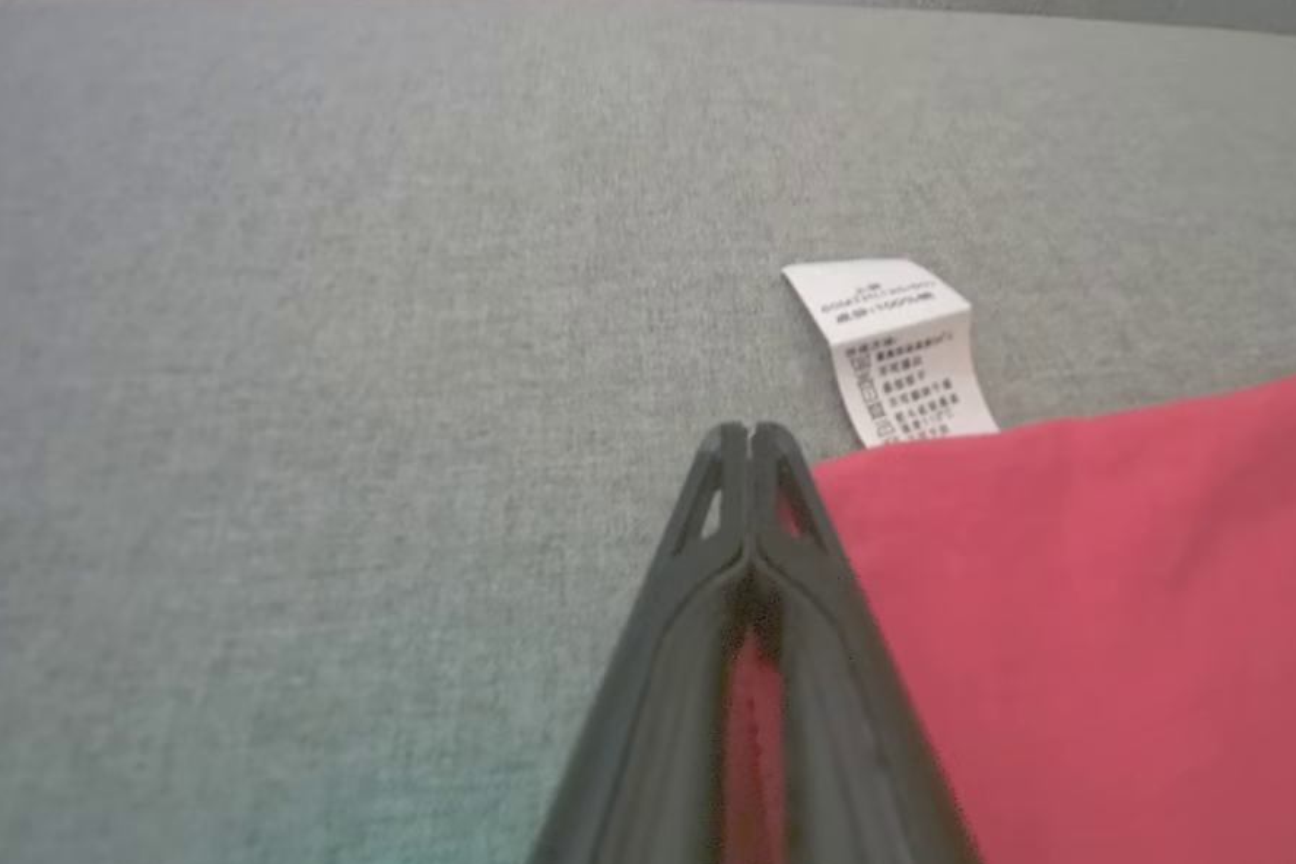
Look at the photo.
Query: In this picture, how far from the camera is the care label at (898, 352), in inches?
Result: 5.0
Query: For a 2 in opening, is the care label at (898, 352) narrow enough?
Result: yes
